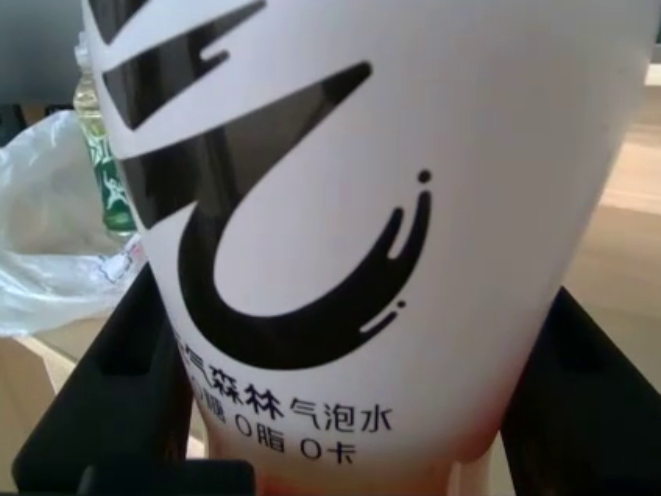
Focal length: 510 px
| the bottle at (x=379, y=192) z-depth | 55 mm |
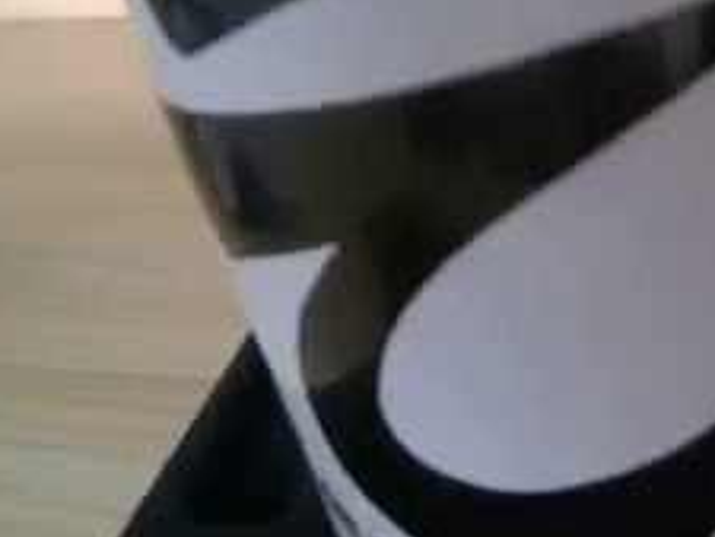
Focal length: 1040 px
| the point at (x=46, y=392) z-depth | 274 mm |
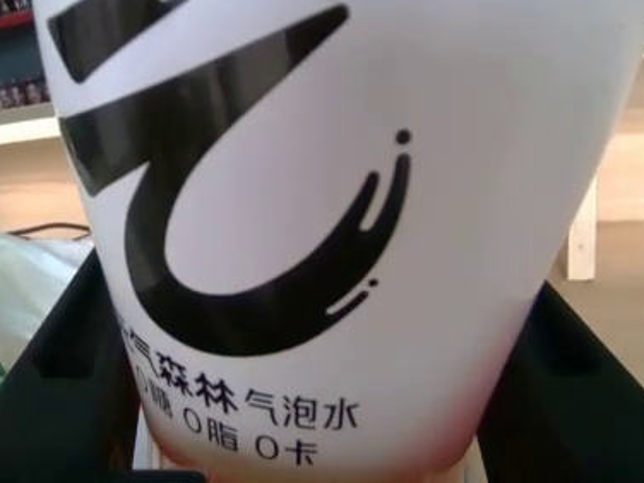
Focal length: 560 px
| the point at (x=300, y=339) z-depth | 64 mm |
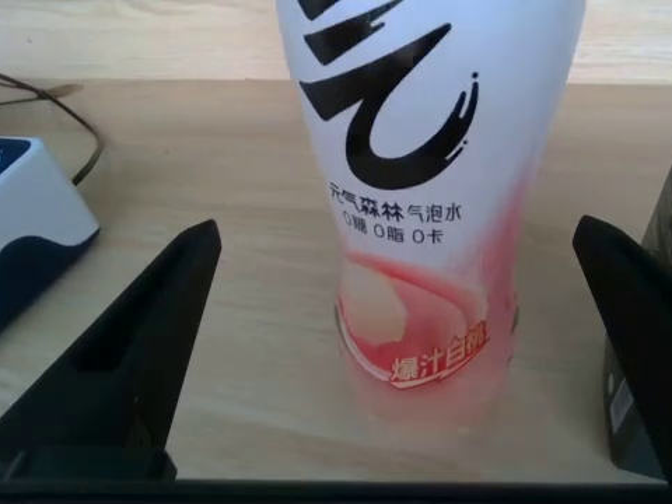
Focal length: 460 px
| the point at (x=294, y=170) z-depth | 342 mm |
